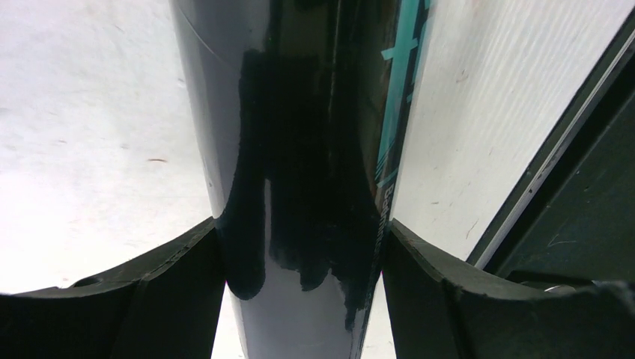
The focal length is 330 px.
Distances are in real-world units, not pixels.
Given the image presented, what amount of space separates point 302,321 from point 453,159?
0.116 metres

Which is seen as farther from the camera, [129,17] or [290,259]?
[129,17]

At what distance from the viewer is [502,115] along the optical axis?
0.527ft

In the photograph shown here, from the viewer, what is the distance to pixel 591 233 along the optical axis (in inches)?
8.31

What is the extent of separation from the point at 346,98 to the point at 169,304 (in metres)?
0.061

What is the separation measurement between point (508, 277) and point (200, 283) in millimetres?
239

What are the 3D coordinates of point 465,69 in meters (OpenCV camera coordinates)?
(0.068, -0.052, 0.146)

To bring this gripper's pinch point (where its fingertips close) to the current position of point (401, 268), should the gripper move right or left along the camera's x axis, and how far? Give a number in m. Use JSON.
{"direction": "right", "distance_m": 0.028}

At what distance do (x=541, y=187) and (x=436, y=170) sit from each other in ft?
0.231

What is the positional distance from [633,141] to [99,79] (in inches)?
10.62

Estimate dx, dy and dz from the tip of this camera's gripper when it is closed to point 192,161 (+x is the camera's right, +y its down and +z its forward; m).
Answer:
(-0.060, -0.029, 0.021)

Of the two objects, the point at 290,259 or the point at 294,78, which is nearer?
the point at 294,78

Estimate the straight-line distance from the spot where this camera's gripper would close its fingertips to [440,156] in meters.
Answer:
0.082

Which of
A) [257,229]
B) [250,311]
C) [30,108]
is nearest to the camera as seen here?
[257,229]

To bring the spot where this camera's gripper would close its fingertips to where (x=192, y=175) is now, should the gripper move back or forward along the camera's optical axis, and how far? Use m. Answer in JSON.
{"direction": "forward", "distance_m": 0.026}

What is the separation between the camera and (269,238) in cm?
10.4

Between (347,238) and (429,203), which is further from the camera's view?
(429,203)

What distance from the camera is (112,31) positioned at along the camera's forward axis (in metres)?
0.131

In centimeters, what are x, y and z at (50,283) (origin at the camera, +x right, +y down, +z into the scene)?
(-18.4, 6.9, 22.2)

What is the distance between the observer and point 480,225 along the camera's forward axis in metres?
0.205

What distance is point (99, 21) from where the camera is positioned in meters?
0.129

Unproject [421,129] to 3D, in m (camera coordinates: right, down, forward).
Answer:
(0.054, -0.027, 0.164)

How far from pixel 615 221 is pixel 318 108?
0.231 meters

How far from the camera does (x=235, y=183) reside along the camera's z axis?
3.90 inches

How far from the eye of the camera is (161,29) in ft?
0.433

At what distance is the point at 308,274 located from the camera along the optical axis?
4.33 inches

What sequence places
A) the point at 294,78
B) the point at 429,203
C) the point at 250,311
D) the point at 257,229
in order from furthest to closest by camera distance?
the point at 429,203, the point at 250,311, the point at 257,229, the point at 294,78
